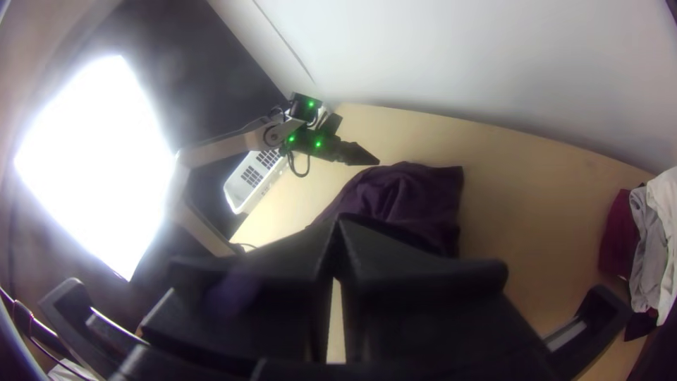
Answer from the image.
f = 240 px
Ranking point (147, 116) and point (505, 231) by distance from the camera, which comes out farther?
=> Point (147, 116).
Range to point (496, 184) (millimetres)?
=> 450 millimetres.
Camera-to-point (150, 142) range (millimetres)?
=> 1149 millimetres.
Can you tell how far point (231, 201) is from the camera (millimetres)?
=> 952 millimetres.
Camera distance of point (281, 37) (millimetres)?
=> 1112 millimetres.
Guess how far point (342, 89) is from the lens. Report lengths in millimetres.
=> 1163 millimetres.
Between point (150, 142) and point (147, 116), what's the distance (millimetres)?
=> 158 millimetres.
